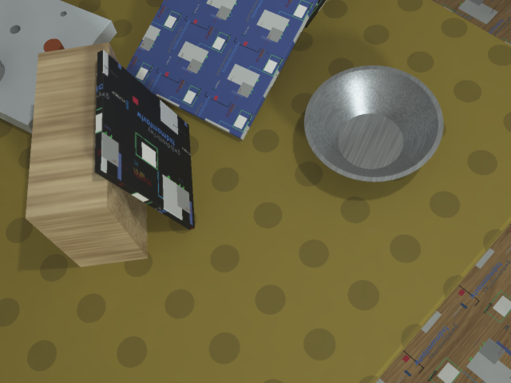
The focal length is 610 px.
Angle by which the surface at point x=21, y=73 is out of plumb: 90 degrees
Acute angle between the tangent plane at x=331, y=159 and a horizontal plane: 53 degrees
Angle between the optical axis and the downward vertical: 27 degrees
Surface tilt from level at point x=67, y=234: 90 degrees
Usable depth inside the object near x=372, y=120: 1.1 inches
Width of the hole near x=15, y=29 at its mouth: 0.4 inches
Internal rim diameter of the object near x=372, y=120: 3.7 inches
